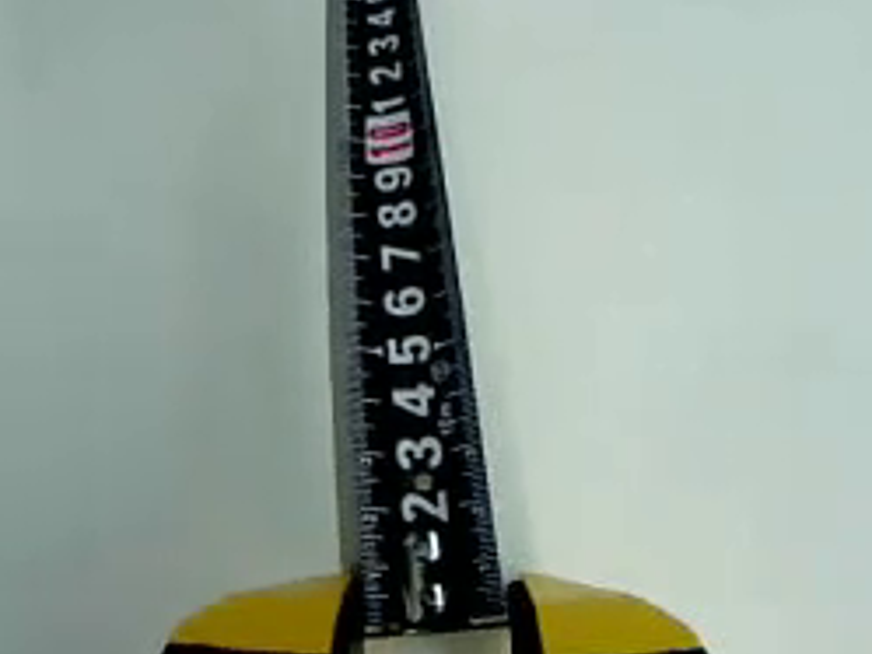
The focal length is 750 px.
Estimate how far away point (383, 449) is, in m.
0.124
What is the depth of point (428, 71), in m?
0.189
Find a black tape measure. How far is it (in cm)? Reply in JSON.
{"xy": [432, 578], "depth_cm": 11.0}
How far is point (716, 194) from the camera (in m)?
0.170
